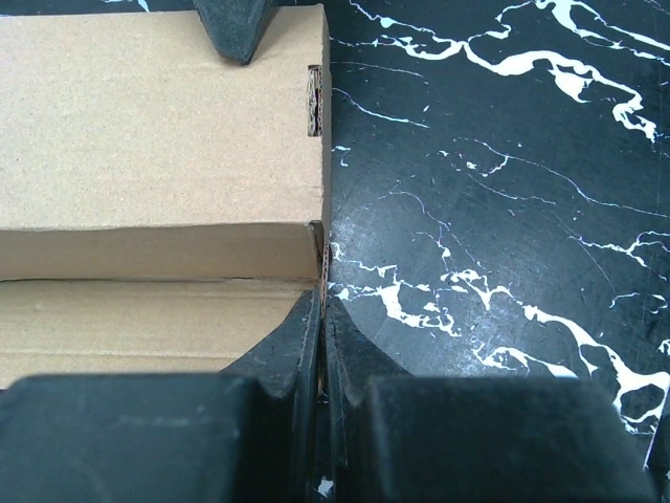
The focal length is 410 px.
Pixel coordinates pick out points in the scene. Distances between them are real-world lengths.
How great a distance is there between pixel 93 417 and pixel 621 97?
24.4cm

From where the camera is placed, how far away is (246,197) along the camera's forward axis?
0.419ft

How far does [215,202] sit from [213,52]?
61 millimetres

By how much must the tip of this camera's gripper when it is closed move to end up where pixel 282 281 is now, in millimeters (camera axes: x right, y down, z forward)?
(-17, -8, 21)

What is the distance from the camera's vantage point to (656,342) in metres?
0.160

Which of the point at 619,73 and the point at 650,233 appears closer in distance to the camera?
the point at 650,233

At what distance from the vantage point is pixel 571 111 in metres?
0.194

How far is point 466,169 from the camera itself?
187 millimetres

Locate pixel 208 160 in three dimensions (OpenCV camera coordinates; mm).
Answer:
(-38, -30, 132)

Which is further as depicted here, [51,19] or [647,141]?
[647,141]

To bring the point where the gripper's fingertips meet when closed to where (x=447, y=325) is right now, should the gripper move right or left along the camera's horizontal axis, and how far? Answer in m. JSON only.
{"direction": "right", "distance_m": 0.050}

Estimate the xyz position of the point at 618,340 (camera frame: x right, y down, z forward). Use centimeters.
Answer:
(11.5, 3.4, 16.0)

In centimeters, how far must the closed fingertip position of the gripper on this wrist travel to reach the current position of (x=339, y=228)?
4.4

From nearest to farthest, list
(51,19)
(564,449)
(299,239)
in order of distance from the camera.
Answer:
(564,449)
(299,239)
(51,19)

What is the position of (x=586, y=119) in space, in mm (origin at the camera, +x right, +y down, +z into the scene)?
(123, -63, 192)

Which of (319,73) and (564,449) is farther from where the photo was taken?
(319,73)

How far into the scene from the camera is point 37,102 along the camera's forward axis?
0.145 m

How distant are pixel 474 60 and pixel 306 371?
0.622 feet

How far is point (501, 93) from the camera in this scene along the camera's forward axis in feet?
0.651

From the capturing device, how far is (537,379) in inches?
1.32

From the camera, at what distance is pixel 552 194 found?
7.12 inches

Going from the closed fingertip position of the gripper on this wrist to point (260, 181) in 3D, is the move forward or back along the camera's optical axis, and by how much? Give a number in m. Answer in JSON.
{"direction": "back", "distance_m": 0.020}

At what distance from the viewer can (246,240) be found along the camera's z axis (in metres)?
0.138

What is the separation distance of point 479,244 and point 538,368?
0.054 meters

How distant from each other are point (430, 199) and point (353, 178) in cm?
3.6

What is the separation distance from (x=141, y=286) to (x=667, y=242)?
8.78 inches

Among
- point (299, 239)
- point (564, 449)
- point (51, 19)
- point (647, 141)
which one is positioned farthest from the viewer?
point (647, 141)
